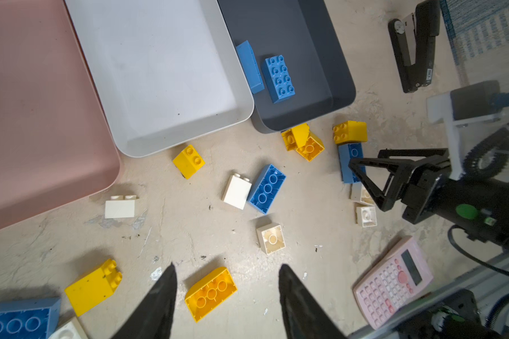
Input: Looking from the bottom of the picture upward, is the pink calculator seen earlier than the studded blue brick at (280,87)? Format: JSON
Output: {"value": "yes"}
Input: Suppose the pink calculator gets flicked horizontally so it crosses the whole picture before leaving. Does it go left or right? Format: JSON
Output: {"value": "left"}
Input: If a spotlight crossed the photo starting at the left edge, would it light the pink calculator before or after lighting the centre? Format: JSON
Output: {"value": "after"}
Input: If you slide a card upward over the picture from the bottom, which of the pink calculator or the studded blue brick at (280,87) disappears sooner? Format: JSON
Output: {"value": "the pink calculator"}
